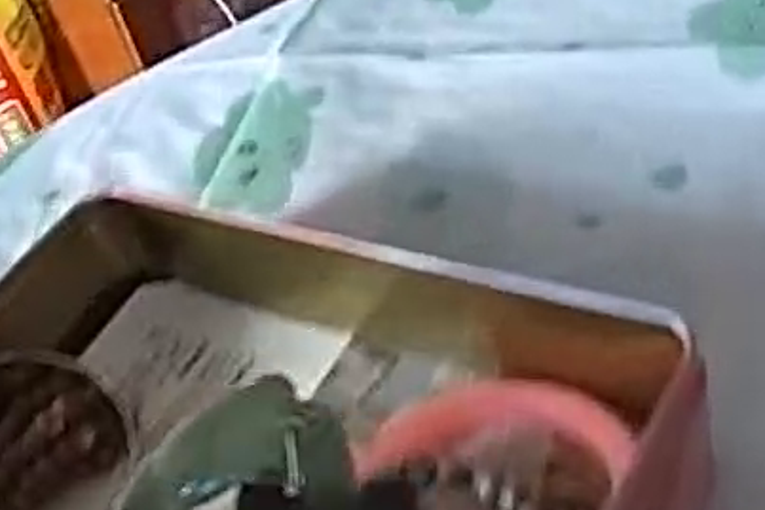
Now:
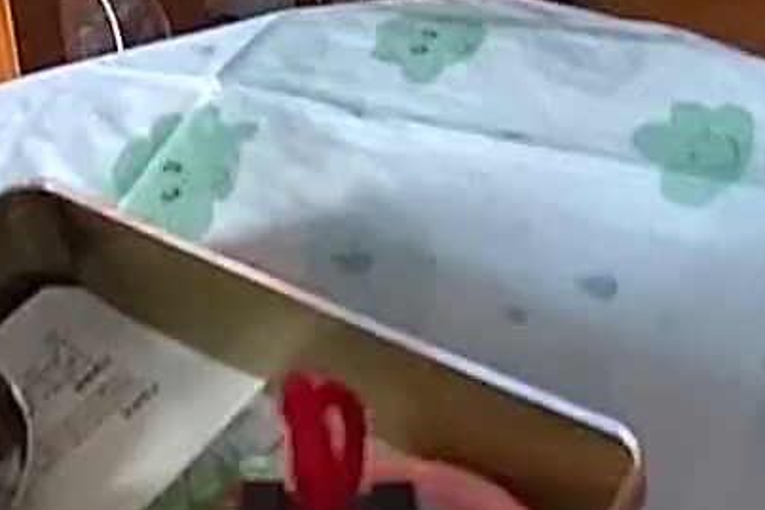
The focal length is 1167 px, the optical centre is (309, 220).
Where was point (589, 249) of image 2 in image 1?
[655, 141]
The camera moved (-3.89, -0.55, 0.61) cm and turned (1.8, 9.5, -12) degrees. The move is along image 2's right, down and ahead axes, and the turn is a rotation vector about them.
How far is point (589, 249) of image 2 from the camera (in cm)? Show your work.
In image 1: (655, 141)
Lens distortion: too large to triangulate
Depth by eye ≈ 37.1 cm
